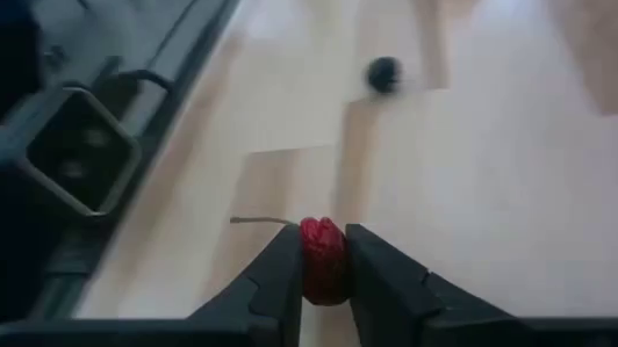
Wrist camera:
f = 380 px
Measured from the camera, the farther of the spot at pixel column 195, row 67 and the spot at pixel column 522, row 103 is the spot at pixel column 195, row 67.
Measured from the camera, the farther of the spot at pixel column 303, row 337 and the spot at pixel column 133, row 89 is the spot at pixel column 133, row 89.
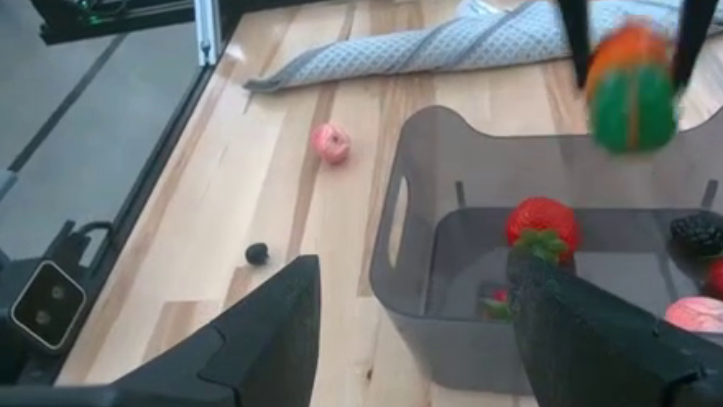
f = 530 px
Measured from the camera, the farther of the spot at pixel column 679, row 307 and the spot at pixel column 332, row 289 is the spot at pixel column 332, row 289.
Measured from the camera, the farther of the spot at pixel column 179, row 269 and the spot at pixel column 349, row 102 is the spot at pixel column 349, row 102.
